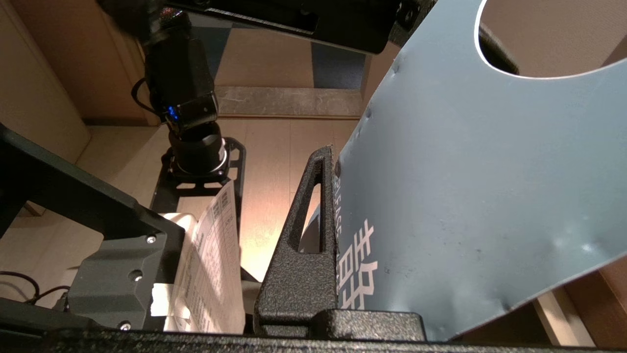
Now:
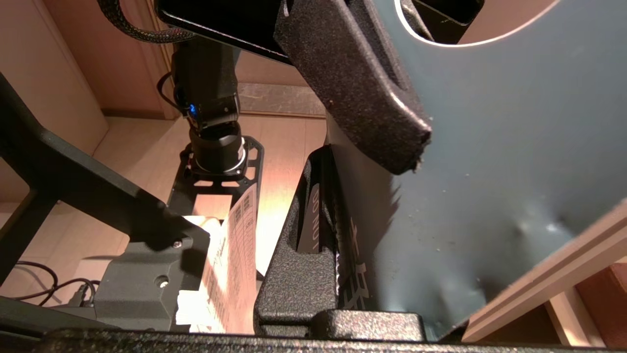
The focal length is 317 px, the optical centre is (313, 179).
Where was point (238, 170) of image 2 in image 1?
[220, 171]
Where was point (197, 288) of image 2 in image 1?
[172, 281]
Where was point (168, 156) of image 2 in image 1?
[153, 162]
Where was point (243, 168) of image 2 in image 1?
[225, 169]
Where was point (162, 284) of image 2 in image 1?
[137, 278]
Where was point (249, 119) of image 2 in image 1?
[233, 122]
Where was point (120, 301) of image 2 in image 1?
[94, 296]
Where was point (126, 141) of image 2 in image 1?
[109, 150]
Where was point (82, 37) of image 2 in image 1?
[58, 46]
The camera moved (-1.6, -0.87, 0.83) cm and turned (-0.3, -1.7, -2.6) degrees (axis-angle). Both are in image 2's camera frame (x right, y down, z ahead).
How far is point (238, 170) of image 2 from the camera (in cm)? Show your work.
Same point in image 1: (220, 171)
Lens distortion: small
With the camera's turn undone = (220, 171) rotated by (0.3, 1.7, 2.6) degrees = (231, 165)
Shift in x = 231 - 238 = -7 px, too small to triangulate
Depth by eye ≈ 58.2 cm
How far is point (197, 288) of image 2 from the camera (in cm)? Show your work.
Same point in image 1: (172, 281)
Lens distortion: small
With the camera's turn undone = (172, 281) rotated by (0.3, 1.7, 2.6) degrees = (179, 272)
Shift in x = 179 - 197 = -18 px
Pixels from centre = 179 - 313 = -134 px
Depth = (focal length * move right - pixels from centre * move ahead) / shift = (317 * (-1.6) - (-134) * 0.83) / (-18) = (-507.2 - (-111.22)) / (-18) = -395.98 / (-18) = 22.0 cm
